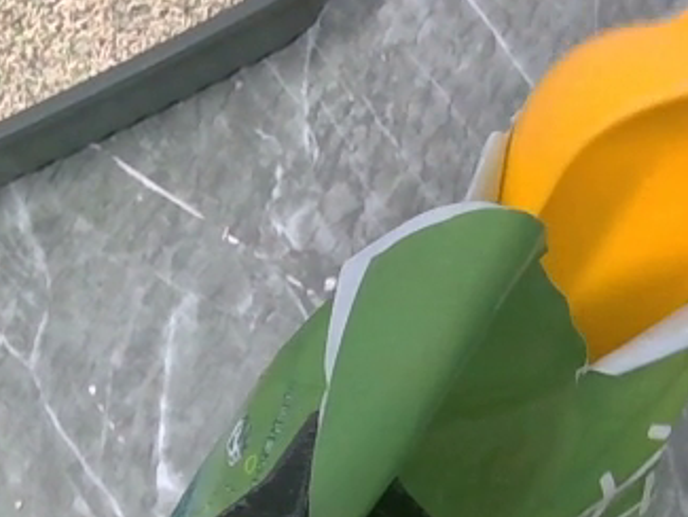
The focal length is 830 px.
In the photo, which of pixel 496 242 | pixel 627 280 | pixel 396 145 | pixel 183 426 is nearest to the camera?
pixel 496 242

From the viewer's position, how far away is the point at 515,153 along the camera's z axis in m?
0.176

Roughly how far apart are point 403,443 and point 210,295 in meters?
0.327

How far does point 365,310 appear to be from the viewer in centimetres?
10.4

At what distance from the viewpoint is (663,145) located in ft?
0.525

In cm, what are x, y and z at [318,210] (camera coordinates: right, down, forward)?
(-1.2, -2.3, 41.9)

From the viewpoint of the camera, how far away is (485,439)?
13.6 centimetres

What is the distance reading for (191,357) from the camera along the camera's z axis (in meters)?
0.406

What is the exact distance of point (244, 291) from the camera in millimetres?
412

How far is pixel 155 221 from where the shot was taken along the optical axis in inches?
17.02

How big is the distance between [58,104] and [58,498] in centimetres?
18.5

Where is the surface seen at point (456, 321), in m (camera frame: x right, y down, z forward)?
(0.013, 0.007, 0.096)

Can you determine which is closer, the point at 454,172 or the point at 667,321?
the point at 667,321

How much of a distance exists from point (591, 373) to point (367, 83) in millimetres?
312

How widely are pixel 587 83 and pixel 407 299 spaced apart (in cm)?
8.2

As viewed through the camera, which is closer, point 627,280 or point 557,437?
point 557,437

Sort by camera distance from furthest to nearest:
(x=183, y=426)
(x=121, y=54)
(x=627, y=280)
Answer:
(x=121, y=54) > (x=183, y=426) > (x=627, y=280)

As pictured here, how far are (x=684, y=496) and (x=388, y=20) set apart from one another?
0.911ft

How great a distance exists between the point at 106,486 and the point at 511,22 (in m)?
0.306

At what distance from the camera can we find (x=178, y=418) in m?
0.397

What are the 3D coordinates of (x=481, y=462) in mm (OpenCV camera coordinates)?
(23, 35, 138)

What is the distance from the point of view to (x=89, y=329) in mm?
420

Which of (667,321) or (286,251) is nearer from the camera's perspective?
(667,321)
